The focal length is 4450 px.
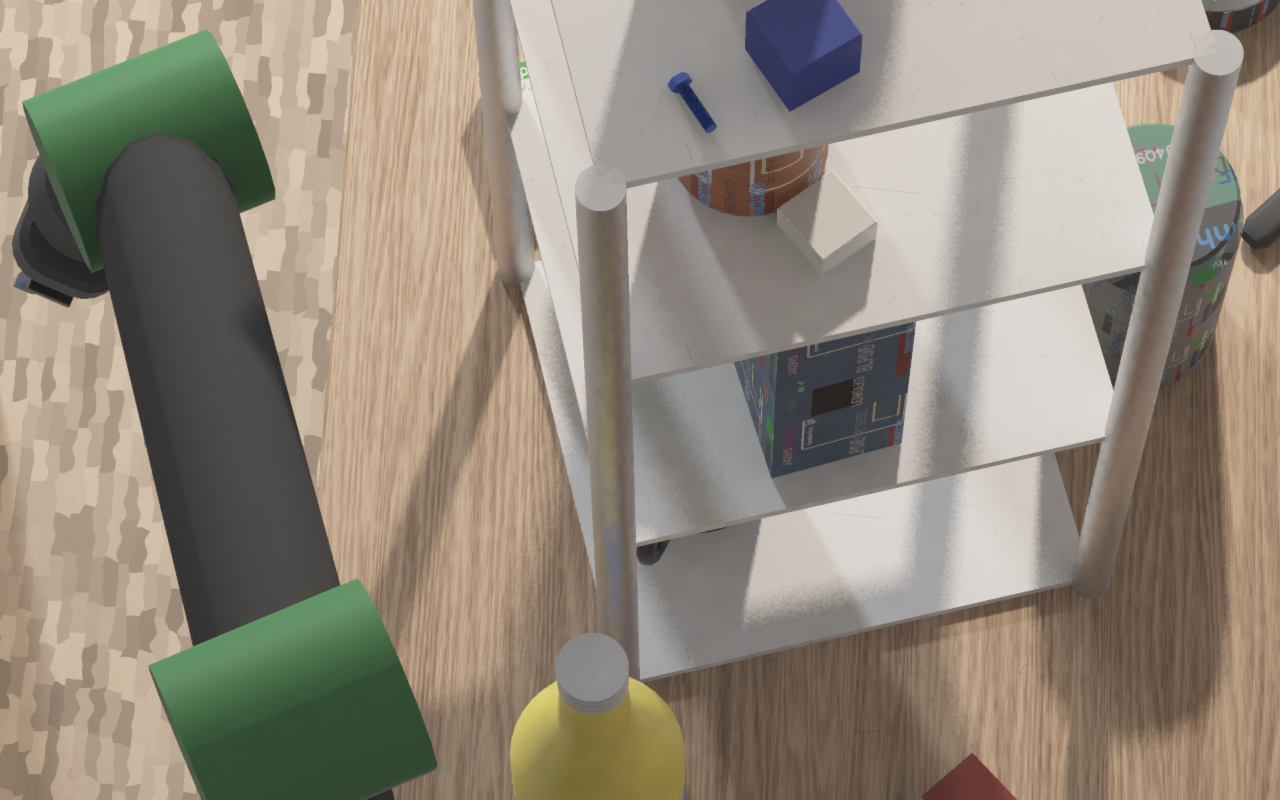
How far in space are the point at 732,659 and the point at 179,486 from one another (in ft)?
1.771

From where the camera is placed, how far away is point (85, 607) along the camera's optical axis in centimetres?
299.9

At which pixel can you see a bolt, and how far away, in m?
(691, 100), 1.629 m

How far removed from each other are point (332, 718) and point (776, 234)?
353 millimetres

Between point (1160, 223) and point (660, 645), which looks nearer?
point (1160, 223)

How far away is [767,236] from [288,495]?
0.272 m

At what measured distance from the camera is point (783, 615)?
2148mm

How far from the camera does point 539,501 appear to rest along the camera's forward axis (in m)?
2.178

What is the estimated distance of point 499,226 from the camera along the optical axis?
2160 millimetres

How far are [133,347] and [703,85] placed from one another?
0.253 meters

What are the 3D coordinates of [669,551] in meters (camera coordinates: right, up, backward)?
(0.014, -0.074, -2.162)

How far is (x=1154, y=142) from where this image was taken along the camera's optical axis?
2.091 meters

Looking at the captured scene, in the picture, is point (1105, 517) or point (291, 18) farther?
point (291, 18)

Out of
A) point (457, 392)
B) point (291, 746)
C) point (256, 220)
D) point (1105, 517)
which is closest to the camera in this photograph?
point (291, 746)

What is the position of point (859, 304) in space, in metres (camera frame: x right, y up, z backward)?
(0.089, 0.039, -1.806)

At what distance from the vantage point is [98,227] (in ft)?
5.840

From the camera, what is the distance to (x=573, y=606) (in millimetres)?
2157

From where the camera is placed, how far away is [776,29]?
1612mm
